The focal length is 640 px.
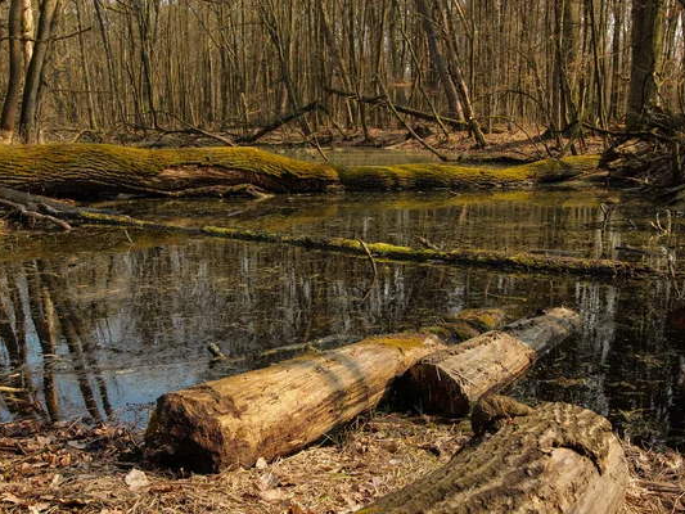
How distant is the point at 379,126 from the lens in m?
37.1

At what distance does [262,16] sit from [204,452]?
3260cm

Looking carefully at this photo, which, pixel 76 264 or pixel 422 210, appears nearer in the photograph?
pixel 76 264

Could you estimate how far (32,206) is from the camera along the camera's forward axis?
453 inches

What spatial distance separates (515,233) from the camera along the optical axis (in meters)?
10.2

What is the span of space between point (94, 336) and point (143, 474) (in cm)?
270

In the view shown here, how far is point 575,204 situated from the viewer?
534 inches

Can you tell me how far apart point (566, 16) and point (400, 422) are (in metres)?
22.5

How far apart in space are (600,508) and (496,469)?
43 cm

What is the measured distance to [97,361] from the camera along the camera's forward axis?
4770 mm

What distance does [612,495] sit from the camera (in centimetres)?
242

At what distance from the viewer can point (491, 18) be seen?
30.9 m

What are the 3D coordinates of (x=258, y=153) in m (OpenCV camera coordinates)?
(-1.98, -2.46, 15.27)

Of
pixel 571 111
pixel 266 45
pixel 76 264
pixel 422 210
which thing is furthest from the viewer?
pixel 266 45

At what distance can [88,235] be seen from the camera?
10475 millimetres

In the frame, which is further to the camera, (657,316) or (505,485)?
(657,316)

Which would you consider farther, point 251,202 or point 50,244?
point 251,202

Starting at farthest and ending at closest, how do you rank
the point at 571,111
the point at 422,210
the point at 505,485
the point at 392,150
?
1. the point at 392,150
2. the point at 571,111
3. the point at 422,210
4. the point at 505,485

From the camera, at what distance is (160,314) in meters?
6.01

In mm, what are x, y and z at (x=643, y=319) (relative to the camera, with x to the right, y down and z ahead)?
(2665, 552, 5614)

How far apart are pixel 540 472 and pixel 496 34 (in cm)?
3002

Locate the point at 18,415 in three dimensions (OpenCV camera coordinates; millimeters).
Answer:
(-1915, 939, 3843)

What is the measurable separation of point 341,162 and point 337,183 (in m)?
6.21
